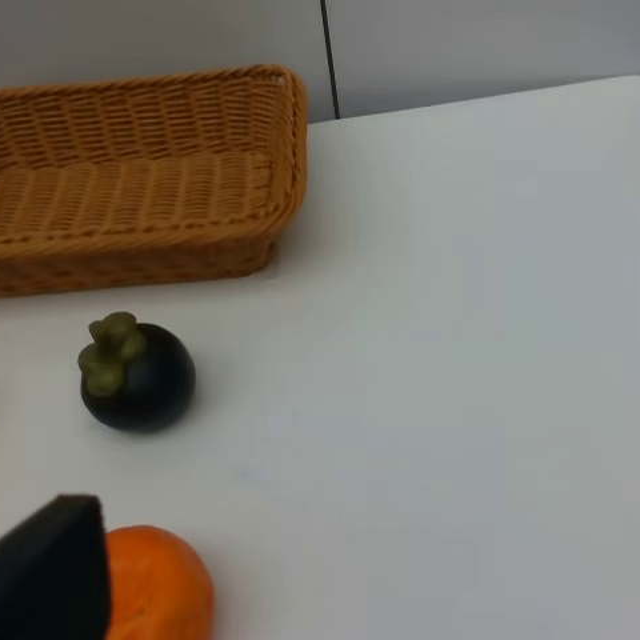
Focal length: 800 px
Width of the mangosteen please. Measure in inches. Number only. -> 2.6
